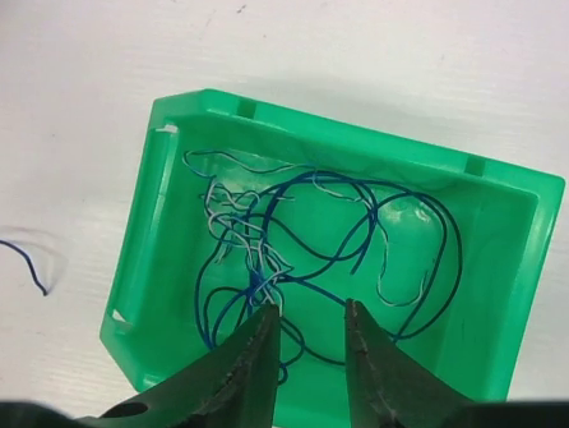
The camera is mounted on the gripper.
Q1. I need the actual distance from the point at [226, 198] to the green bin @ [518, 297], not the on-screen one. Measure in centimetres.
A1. 15.3cm

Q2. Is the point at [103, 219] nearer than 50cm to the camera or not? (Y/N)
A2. Y

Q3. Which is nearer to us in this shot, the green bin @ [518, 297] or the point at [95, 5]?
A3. The green bin @ [518, 297]

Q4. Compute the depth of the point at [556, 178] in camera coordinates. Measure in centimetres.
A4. 18.5cm

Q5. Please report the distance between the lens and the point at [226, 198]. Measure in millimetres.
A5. 270mm

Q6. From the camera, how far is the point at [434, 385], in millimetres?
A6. 83mm

